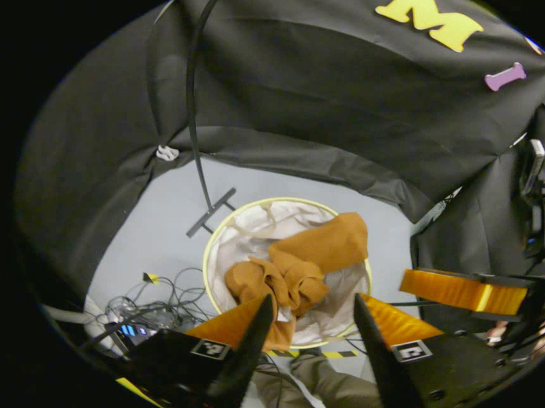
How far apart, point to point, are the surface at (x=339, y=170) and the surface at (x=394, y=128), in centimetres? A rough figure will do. 42
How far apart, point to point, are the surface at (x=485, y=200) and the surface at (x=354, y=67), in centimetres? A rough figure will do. 74
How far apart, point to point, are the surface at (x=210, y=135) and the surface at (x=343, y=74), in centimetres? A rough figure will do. 68
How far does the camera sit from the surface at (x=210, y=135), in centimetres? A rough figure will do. 92
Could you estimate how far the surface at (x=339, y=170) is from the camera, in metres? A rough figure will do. 1.03
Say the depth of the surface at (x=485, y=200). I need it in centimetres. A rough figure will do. 44
